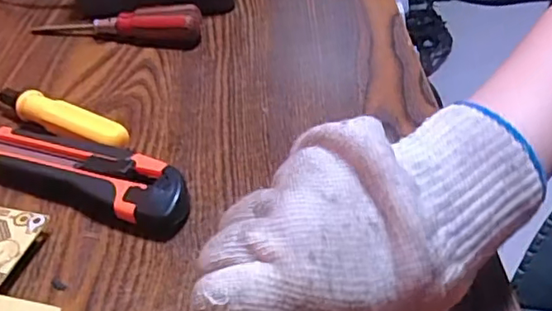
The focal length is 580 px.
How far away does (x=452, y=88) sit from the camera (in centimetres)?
194.7

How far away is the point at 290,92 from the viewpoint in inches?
15.60

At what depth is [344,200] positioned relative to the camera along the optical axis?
220 millimetres

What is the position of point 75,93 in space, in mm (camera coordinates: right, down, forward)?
(-140, -43, 420)

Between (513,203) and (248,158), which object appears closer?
(513,203)

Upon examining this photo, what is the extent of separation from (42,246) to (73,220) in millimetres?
22

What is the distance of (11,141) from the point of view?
1.190ft

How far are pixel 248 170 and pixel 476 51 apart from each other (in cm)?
177.2

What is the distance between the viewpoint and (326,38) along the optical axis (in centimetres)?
44.9

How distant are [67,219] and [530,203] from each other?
23.9cm

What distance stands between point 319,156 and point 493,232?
0.076 meters

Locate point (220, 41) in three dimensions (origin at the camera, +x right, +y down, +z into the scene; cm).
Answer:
(-4.2, -8.7, 45.5)

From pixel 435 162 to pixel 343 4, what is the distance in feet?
0.980

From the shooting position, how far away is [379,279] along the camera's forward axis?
0.208 meters

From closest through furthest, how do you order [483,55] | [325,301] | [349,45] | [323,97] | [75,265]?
[325,301]
[75,265]
[323,97]
[349,45]
[483,55]

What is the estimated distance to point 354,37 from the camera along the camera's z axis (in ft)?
1.465

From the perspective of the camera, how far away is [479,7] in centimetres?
192.2

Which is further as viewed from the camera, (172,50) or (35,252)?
(172,50)

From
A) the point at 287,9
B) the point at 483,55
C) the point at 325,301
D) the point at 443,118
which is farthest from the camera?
the point at 483,55

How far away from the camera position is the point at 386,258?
20.9cm

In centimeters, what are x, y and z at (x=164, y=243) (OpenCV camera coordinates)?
(-5.7, 4.6, 30.3)

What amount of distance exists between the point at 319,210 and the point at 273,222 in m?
0.018

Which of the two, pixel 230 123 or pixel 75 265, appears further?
pixel 230 123
